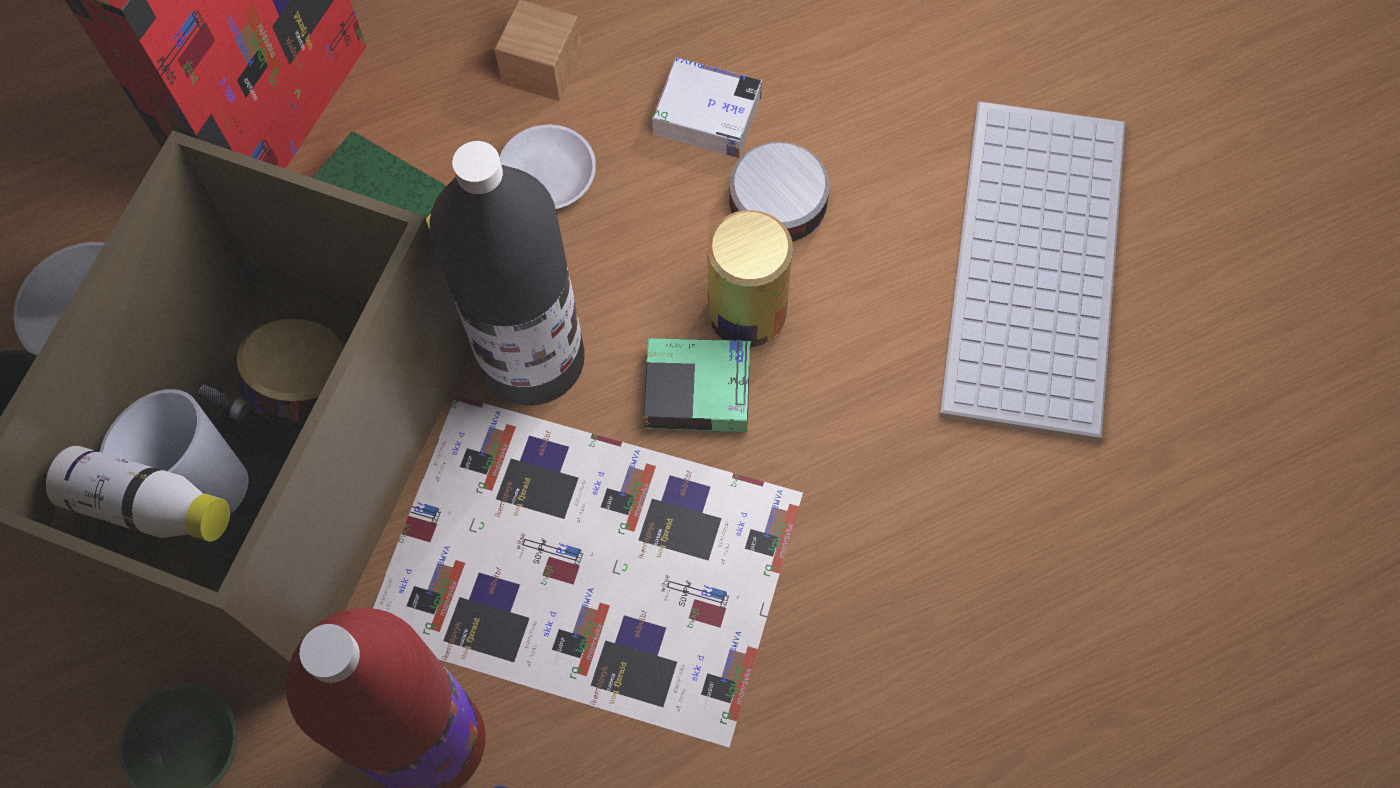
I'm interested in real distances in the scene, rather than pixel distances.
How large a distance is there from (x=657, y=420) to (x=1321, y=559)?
21.03 inches

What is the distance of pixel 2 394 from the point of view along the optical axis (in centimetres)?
115.1

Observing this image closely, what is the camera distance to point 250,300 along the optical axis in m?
1.25

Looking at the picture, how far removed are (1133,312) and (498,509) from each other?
21.78 inches

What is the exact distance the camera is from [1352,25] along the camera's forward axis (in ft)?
4.43

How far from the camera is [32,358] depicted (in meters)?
1.12

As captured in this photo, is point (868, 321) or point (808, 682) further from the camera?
point (868, 321)

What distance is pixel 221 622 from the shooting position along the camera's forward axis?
1.00 m

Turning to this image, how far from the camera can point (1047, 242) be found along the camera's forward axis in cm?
125.1

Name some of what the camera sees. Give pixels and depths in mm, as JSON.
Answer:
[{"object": "box", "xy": [697, 385], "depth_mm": 1194}]

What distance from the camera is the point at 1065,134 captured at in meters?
1.29

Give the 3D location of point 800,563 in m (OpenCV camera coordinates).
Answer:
(0.079, 0.133, 1.164)

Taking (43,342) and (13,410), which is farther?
(43,342)

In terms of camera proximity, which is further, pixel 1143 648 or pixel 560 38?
pixel 560 38

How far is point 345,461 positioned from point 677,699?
308 millimetres

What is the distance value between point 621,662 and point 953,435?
325 mm

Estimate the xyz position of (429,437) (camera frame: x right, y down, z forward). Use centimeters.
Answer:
(-22.1, 3.6, 120.8)

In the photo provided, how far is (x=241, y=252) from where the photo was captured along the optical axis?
47.54 inches
